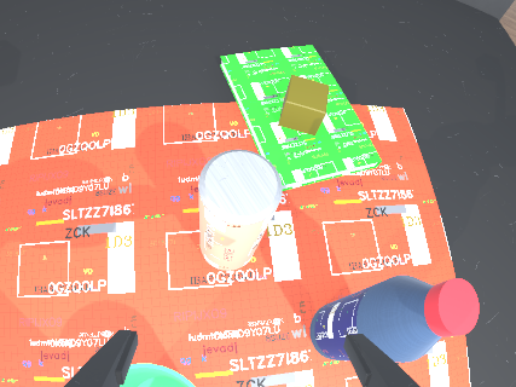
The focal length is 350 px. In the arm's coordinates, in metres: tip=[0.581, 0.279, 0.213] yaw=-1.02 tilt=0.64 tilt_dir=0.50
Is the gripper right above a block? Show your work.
Block: pixel (303, 105)
Spot straight below the gripper: (221, 344)
Offset right in the picture ≈ 0.073 m
Offset up in the picture ≈ 0.228 m
Picture right, in the arm's axes = (cos(yaw), sin(yaw)) = (cos(-1.02), sin(-1.02)) = (0.523, -0.852)
Picture up, in the arm's axes = (-sin(yaw), cos(yaw)) = (0.852, 0.523)
Move = offset right × picture right + offset up × picture up = 0.073 × (0.523, -0.852) + 0.228 × (0.852, 0.523) = (0.232, 0.057) m
Goal = tip + move = (0.581, 0.279) + (0.232, 0.057) = (0.813, 0.336) m
Length of the move = √(0.232² + 0.057²) = 0.239 m
Lined up (within 0.02 m)? 0.239 ≥ 0.02, so no
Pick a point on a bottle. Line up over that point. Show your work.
Bottle: pixel (396, 317)
Spot straight below the gripper: (221, 344)
Offset right in the picture ≈ 0.093 m
Offset up in the picture ≈ 0.013 m
Picture right, in the arm's axes = (cos(yaw), sin(yaw)) = (cos(-1.02), sin(-1.02)) = (0.523, -0.852)
Picture up, in the arm's axes = (-sin(yaw), cos(yaw)) = (0.852, 0.523)
Move = offset right × picture right + offset up × picture up = 0.093 × (0.523, -0.852) + 0.013 × (0.852, 0.523) = (0.060, -0.072) m
Goal = tip + move = (0.581, 0.279) + (0.060, -0.072) = (0.641, 0.207) m
Length of the move = √(0.060² + (-0.072)²) = 0.094 m
Lined up before the move (within 0.02 m)? 0.094 ≥ 0.02, so no
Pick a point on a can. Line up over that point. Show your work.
Can: pixel (236, 206)
Spot straight below the gripper: (221, 344)
Offset right in the picture ≈ 0.000 m
Offset up in the picture ≈ 0.080 m
Picture right, in the arm's axes = (cos(yaw), sin(yaw)) = (cos(-1.02), sin(-1.02)) = (0.523, -0.852)
Picture up, in the arm's axes = (-sin(yaw), cos(yaw)) = (0.852, 0.523)
Move = offset right × picture right + offset up × picture up = 0.000 × (0.523, -0.852) + 0.080 × (0.852, 0.523) = (0.068, 0.042) m
Goal = tip + move = (0.581, 0.279) + (0.068, 0.042) = (0.649, 0.321) m
Length of the move = √(0.068² + 0.042²) = 0.080 m
Lined up before the move (within 0.02 m)? 0.080 ≥ 0.02, so no
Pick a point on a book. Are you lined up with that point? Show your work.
Book: pixel (291, 146)
Spot straight below the gripper: (221, 344)
Offset right in the picture ≈ 0.069 m
Offset up in the picture ≈ 0.205 m
Picture right, in the arm's axes = (cos(yaw), sin(yaw)) = (cos(-1.02), sin(-1.02)) = (0.523, -0.852)
Picture up, in the arm's axes = (-sin(yaw), cos(yaw)) = (0.852, 0.523)
Move = offset right × picture right + offset up × picture up = 0.069 × (0.523, -0.852) + 0.205 × (0.852, 0.523) = (0.211, 0.048) m
Goal = tip + move = (0.581, 0.279) + (0.211, 0.048) = (0.792, 0.327) m
Length of the move = √(0.211² + 0.048²) = 0.216 m
Lined up (within 0.02 m)? 0.216 ≥ 0.02, so no
